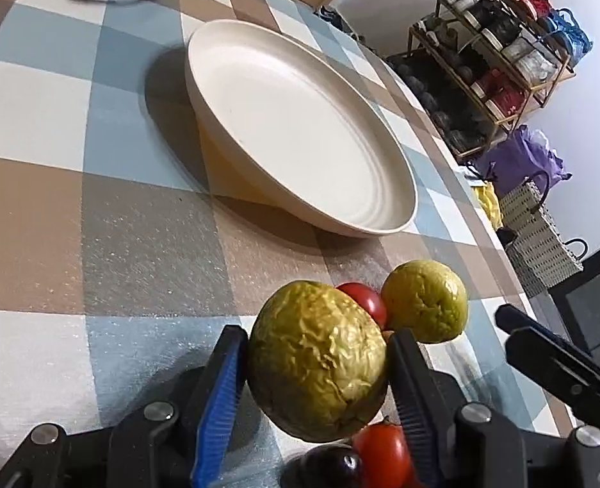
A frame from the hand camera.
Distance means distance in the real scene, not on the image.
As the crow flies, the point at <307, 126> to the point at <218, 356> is 23 cm.
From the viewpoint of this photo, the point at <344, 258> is 24 cm away.
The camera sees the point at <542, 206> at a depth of 106 cm.
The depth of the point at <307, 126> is 29 cm.
